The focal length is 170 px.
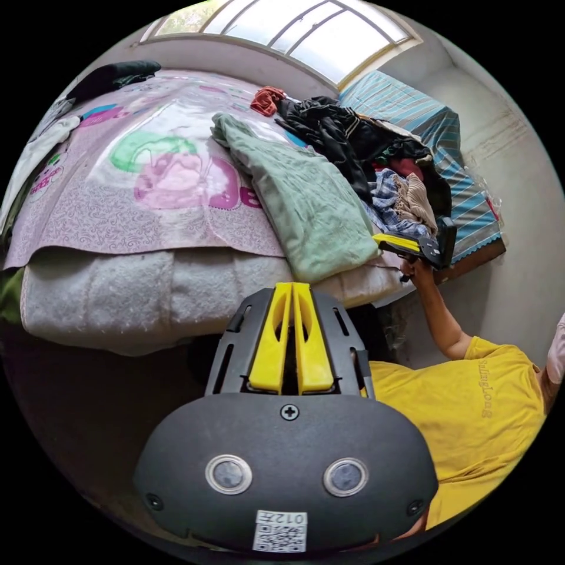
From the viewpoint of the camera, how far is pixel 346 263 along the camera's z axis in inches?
10.68

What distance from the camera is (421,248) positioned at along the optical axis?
1.110 ft

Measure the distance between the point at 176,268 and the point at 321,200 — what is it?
0.268 metres

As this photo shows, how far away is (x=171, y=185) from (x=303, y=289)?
227 millimetres

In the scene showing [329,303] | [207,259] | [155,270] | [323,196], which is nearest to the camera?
[329,303]

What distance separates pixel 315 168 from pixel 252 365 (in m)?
0.424

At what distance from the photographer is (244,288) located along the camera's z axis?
0.188 meters

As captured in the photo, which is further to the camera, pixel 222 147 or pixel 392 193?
pixel 392 193

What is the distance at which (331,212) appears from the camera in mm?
288

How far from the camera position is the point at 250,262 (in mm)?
201

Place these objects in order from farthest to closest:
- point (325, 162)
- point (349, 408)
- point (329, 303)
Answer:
point (325, 162), point (329, 303), point (349, 408)

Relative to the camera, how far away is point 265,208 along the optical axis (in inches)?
9.57

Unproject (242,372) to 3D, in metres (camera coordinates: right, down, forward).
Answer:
(-0.018, 0.036, 0.064)

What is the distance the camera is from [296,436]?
4.0cm

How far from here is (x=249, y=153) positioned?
224 mm

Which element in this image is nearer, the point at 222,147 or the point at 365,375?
the point at 365,375

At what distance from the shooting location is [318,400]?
0.050 meters

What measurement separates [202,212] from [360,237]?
1.034ft

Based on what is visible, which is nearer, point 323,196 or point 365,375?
point 365,375

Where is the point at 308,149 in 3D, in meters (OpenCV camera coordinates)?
(0.081, -0.459, 0.438)

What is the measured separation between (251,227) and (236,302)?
0.108 meters

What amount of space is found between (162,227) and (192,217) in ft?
0.127

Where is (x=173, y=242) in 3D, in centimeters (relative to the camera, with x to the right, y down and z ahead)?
(-11.9, -4.9, 15.1)
